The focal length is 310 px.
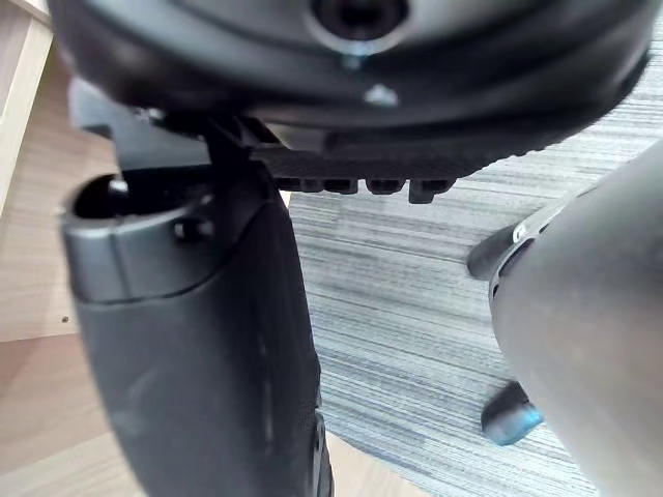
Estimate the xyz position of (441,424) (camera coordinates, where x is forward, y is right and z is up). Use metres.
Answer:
(0.548, 0.183, -0.294)

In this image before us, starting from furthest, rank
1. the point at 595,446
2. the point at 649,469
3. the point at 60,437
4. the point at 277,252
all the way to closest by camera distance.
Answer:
1. the point at 60,437
2. the point at 595,446
3. the point at 649,469
4. the point at 277,252

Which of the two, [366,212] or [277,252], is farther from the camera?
[366,212]

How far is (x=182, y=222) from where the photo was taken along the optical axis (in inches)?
1.73

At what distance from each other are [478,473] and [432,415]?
0.368 ft

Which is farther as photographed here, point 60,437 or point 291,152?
point 60,437

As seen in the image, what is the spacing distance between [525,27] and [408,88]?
0.015 m

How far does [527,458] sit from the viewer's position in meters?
0.506

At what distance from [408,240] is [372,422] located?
1.141 feet

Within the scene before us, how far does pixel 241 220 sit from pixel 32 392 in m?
0.474

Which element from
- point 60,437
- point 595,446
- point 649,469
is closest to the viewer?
point 649,469

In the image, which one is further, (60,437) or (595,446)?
(60,437)

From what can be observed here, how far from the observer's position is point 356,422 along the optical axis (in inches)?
23.34

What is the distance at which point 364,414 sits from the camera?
59.0cm

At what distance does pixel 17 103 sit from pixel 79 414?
0.338 meters

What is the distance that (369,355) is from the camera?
23.45 inches

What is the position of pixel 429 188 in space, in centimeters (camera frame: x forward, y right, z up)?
(9.8, 2.9, 2.1)

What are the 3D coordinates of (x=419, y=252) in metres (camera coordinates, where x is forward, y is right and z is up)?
(0.583, 0.153, 0.007)

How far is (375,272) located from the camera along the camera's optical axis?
60.5 centimetres

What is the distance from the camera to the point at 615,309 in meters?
0.113

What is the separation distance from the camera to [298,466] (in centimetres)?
7.0

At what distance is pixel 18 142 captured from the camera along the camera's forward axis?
0.809 feet

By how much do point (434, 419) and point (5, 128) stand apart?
66.3cm
